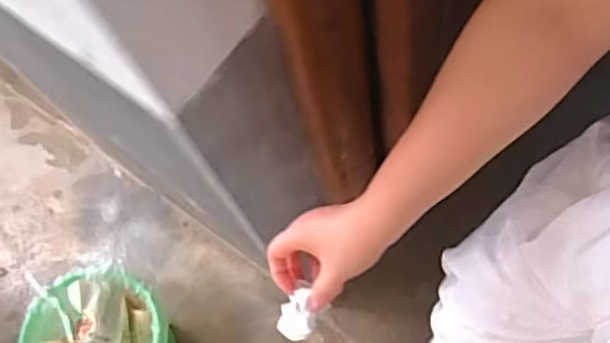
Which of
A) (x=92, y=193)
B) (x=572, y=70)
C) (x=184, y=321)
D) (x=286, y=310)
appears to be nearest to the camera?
(x=572, y=70)

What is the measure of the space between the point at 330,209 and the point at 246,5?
0.633 feet

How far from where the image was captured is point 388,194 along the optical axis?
50.8cm

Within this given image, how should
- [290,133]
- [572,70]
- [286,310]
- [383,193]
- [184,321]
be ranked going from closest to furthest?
1. [572,70]
2. [383,193]
3. [286,310]
4. [290,133]
5. [184,321]

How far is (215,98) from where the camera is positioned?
637mm

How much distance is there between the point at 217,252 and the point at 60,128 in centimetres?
50.3

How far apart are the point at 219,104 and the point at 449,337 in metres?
0.452

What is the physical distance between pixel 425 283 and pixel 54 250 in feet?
2.732

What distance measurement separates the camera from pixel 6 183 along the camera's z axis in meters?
1.610

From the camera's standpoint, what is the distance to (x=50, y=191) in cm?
157.7

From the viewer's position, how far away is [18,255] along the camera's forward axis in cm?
152.7

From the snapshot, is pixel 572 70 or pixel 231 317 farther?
pixel 231 317

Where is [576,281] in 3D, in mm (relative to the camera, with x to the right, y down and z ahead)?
(261, 106, 607)

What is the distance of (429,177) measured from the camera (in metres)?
0.492

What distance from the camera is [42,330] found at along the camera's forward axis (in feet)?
4.006

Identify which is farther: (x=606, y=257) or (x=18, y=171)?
(x=18, y=171)

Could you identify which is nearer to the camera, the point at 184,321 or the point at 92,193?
the point at 184,321

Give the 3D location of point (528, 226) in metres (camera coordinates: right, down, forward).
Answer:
(0.224, 0.054, 0.636)

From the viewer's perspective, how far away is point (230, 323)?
1405 millimetres

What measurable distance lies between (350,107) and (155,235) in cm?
81.9

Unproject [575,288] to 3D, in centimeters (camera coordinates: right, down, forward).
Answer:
(26.2, 11.3, 61.3)

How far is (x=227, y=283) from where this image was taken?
1.441 meters

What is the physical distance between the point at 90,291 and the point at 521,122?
3.133 ft
